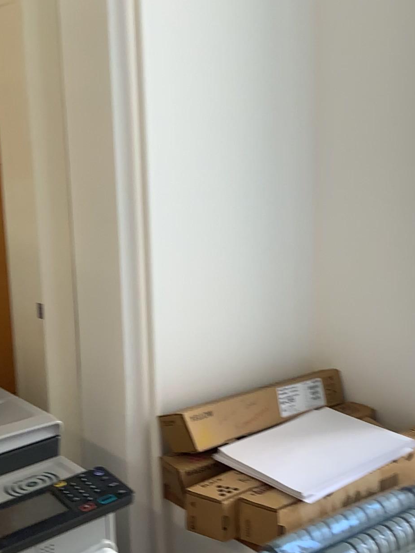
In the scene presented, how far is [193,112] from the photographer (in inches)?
51.9

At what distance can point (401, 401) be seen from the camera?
1492 millimetres

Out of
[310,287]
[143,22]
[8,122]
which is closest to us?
[143,22]

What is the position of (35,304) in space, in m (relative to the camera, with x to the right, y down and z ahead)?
(-0.34, 0.05, 1.41)

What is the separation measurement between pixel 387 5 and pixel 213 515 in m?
1.01

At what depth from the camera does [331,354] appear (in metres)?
1.62

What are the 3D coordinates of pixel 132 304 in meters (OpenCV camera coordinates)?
(-0.13, 0.05, 1.28)

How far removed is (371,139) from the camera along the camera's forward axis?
146 cm

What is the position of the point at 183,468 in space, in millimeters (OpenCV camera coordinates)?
(-43, 339, 1274)

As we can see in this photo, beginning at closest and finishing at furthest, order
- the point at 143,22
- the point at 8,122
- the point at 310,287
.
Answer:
the point at 143,22 < the point at 8,122 < the point at 310,287

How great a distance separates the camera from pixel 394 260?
146 cm

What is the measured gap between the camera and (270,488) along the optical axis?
3.86ft

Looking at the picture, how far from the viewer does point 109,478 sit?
105cm

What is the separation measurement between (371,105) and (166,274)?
1.79ft

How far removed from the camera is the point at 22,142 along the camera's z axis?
1.34 metres

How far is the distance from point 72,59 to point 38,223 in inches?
12.2

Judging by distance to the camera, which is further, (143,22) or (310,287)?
(310,287)

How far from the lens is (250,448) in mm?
1305

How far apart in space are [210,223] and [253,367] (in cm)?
34

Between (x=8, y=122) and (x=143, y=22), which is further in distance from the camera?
(x=8, y=122)

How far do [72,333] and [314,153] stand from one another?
0.65 metres

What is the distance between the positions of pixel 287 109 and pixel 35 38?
20.4 inches
